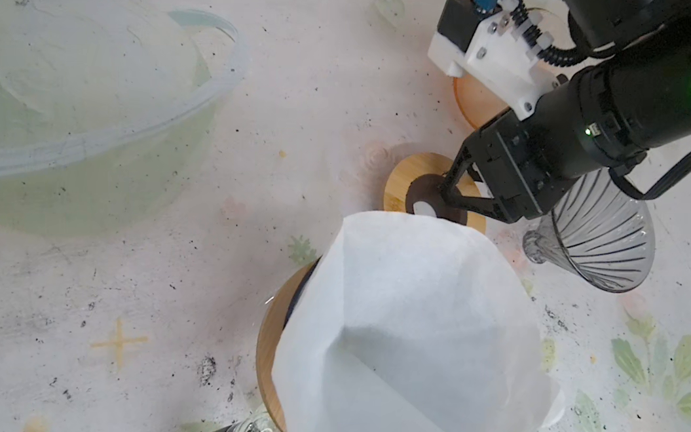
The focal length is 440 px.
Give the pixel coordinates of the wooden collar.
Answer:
(276, 326)

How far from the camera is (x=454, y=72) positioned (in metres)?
0.322

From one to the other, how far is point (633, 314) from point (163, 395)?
0.454m

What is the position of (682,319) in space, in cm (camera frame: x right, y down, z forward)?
(37.5, 10.8, 47.0)

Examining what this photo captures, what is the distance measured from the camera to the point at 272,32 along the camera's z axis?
40.8cm

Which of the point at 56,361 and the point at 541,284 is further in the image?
the point at 541,284

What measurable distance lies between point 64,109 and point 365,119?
23.5 centimetres

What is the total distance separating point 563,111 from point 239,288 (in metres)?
0.250

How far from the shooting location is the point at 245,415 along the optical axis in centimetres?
31.3

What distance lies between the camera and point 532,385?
170 mm

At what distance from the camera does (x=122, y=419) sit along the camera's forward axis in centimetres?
29.1

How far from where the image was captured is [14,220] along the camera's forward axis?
0.305 metres

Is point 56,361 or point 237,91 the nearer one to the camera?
point 56,361

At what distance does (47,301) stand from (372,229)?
247 mm

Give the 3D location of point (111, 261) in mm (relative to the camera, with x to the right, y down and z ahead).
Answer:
(-162, 30, 316)

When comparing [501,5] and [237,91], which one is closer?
[501,5]

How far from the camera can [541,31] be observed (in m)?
0.281

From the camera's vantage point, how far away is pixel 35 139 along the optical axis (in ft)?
1.059
